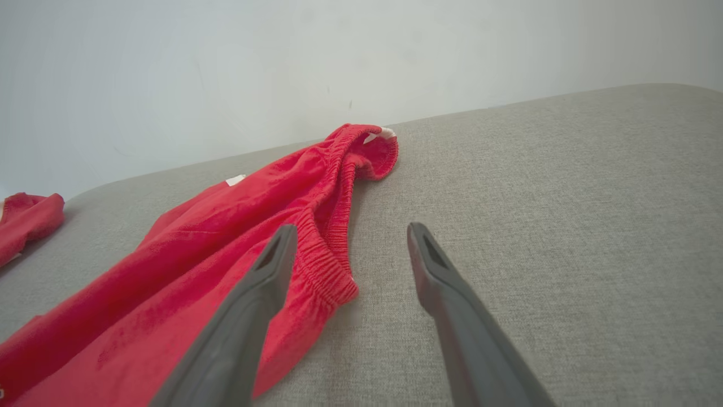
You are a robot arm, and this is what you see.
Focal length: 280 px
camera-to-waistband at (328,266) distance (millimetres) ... 151
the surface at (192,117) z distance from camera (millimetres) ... 590
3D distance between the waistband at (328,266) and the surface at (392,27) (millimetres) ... 466
